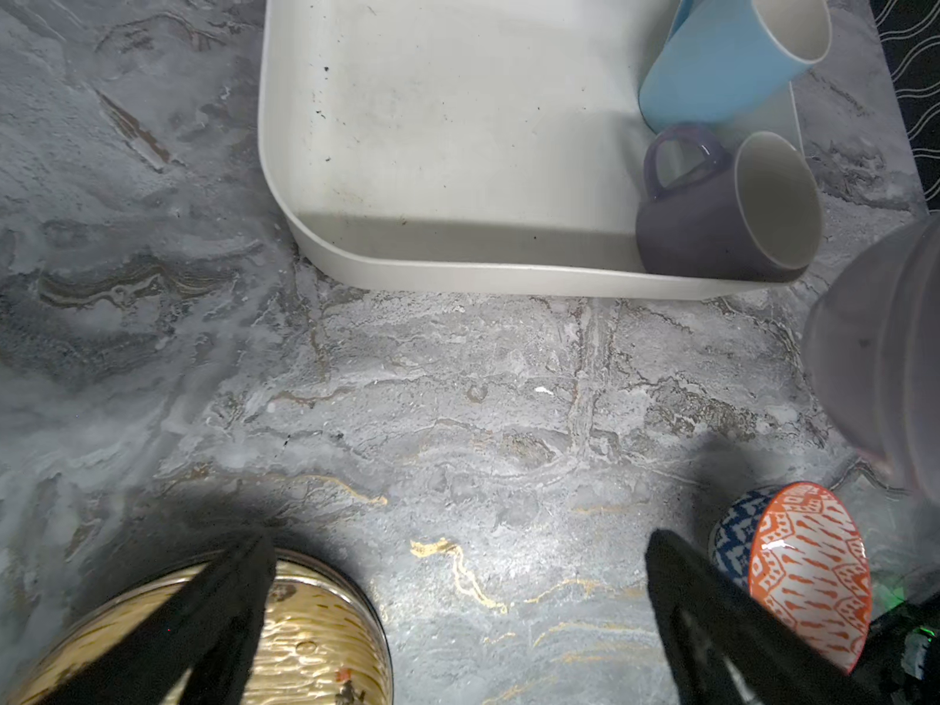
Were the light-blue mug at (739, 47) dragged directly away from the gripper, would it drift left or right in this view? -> Right.
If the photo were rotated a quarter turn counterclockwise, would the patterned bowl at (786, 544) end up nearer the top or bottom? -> Top.
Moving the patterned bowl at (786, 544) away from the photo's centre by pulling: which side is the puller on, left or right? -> Right.
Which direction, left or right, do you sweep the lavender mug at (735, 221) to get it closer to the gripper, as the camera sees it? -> Left.
